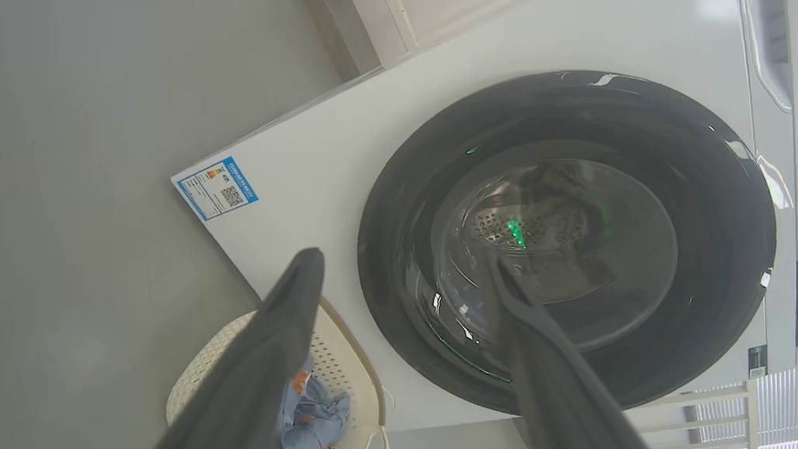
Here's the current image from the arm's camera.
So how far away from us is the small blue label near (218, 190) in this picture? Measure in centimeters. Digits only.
53.7
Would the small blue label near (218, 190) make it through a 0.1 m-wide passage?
yes
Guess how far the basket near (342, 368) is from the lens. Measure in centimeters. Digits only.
64.3
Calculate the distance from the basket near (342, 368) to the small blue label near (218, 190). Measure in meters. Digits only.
0.349
